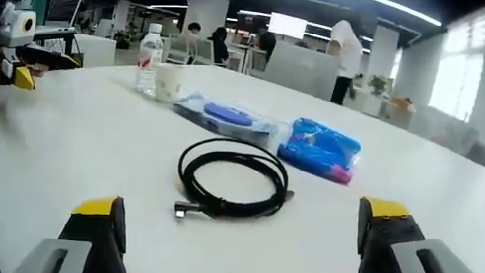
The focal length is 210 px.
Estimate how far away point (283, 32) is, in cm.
335.3
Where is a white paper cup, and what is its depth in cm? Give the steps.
Pixel: (170, 75)
Endpoints: (166, 102), (170, 64)
Size in the image = √((170 − 166)² + (102 − 64)²) = 38 px
Real size ≈ 8.5 cm
Depth = focal length × real size / size in the image = 210 × 8.5 / 38 = 47.0 cm
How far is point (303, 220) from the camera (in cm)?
20.5
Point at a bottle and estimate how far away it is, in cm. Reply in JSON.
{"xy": [150, 57], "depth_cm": 47.2}
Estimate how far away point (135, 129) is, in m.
0.315
